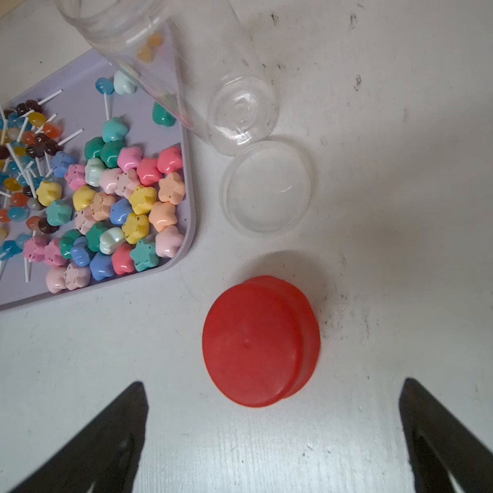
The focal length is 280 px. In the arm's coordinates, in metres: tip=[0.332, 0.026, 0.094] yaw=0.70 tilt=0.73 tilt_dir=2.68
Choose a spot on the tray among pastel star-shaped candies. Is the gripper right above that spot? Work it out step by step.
Tray among pastel star-shaped candies: at (121, 204)
Spot straight below the gripper: (303, 363)
Offset right in the image: about -0.156 m
Offset up in the image: about 0.103 m
Image right, in the arm's axes = (cos(yaw), sin(yaw)) = (cos(0.70), sin(0.70)) = (0.765, 0.644)
Image up, in the arm's axes = (-sin(yaw), cos(yaw)) = (-0.644, 0.765)
Move = offset right * image right + offset up * image up = -0.156 * (0.765, 0.644) + 0.103 * (-0.644, 0.765) = (-0.186, -0.022) m
Goal = tip + move = (0.332, 0.026) + (-0.186, -0.022) = (0.146, 0.004) m
Distance to move = sqrt((-0.186)^2 + (-0.022)^2) = 0.187 m
Lined up (within 0.02 m)? 0.187 >= 0.02, so no
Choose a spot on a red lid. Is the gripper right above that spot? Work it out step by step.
Red lid: at (258, 342)
Spot straight below the gripper: (303, 363)
Offset right in the image: about -0.025 m
Offset up in the image: about 0.009 m
Image right, in the arm's axes = (cos(yaw), sin(yaw)) = (cos(0.70), sin(0.70)) = (0.765, 0.644)
Image up, in the arm's axes = (-sin(yaw), cos(yaw)) = (-0.644, 0.765)
Move = offset right * image right + offset up * image up = -0.025 * (0.765, 0.644) + 0.009 * (-0.644, 0.765) = (-0.025, -0.009) m
Goal = tip + move = (0.332, 0.026) + (-0.025, -0.009) = (0.307, 0.017) m
Distance to move = sqrt((-0.025)^2 + (-0.009)^2) = 0.027 m
Lined up (within 0.02 m)? 0.027 >= 0.02, so no
